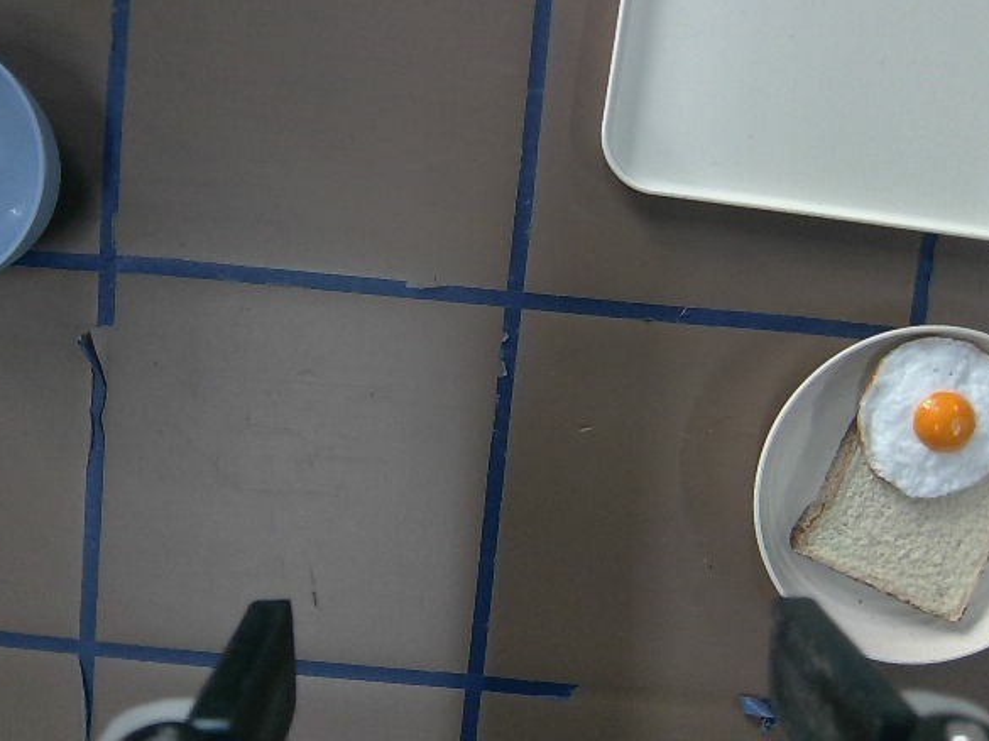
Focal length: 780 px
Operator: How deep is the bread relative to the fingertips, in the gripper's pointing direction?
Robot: 29.1 centimetres
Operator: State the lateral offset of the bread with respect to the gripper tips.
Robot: 25.3 centimetres right
